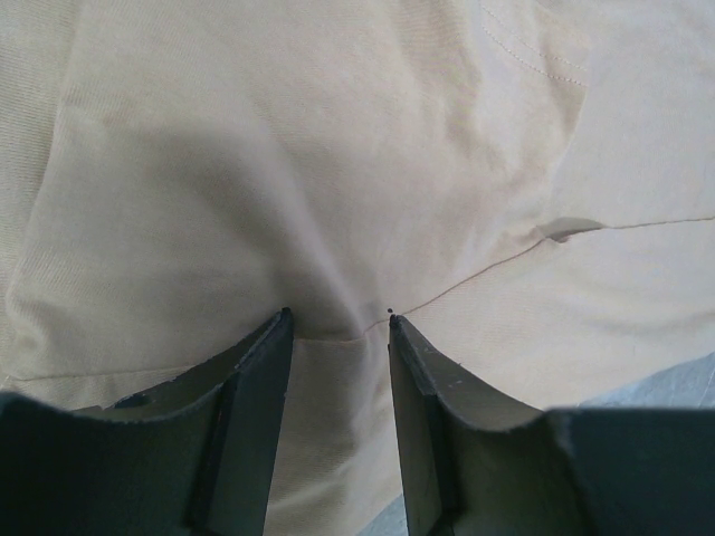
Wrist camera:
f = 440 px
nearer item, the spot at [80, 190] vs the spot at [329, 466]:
the spot at [80, 190]
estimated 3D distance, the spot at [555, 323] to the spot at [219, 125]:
8.0 inches
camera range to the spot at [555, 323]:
9.6 inches
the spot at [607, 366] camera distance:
11.3 inches
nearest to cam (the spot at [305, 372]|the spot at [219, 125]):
the spot at [219, 125]
